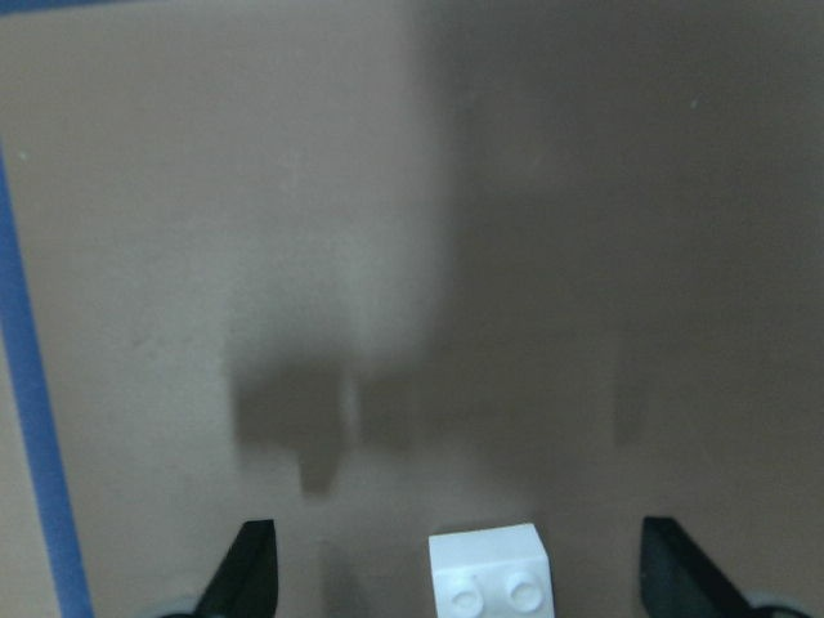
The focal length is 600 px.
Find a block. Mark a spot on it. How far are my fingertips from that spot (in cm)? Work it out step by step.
Where the fingertips would meet: pixel (461, 525), depth ≈ 16.0 cm
Block: pixel (491, 573), depth ≈ 16.2 cm
Forward = object depth − fingertip depth = 16.2 − 16.0 = 0.2 cm
Right of the fingertips ≈ 0.8 cm
Down from the fingertips ≈ 1.4 cm
Distance = √(forward² + right² + down²) = √(0.2² + 0.8² + 1.4²) = 1.6 cm
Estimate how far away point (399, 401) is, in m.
0.171
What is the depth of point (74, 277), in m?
0.163
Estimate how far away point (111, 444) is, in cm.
17.0
